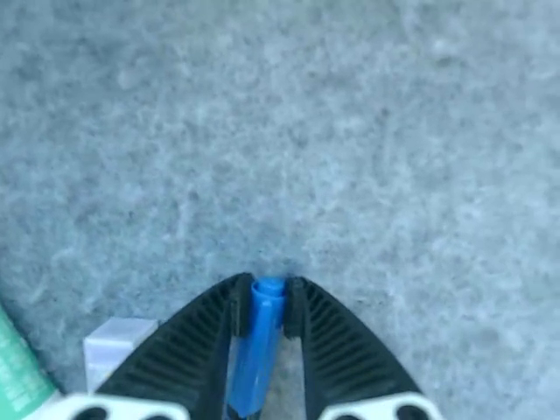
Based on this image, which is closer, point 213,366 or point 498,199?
point 213,366

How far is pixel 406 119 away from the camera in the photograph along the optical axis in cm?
10.5

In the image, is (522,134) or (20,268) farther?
(20,268)

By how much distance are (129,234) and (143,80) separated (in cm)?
4.5

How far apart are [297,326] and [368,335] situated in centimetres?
2.1

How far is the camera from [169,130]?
0.112m

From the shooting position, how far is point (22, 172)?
0.120m

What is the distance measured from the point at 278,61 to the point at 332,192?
0.038m

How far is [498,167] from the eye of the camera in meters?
0.105

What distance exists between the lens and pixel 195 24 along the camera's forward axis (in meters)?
0.106

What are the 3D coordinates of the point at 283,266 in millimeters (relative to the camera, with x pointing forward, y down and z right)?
(116, 17, -2)

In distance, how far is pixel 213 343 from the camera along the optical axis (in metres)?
0.092

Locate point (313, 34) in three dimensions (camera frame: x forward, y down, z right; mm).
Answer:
(103, -46, 6)

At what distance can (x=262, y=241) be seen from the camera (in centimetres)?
11.6

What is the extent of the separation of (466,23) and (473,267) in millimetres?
64

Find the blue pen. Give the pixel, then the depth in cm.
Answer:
(256,359), 11.2 cm

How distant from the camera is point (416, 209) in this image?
0.358 ft

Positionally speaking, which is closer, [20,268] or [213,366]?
[213,366]
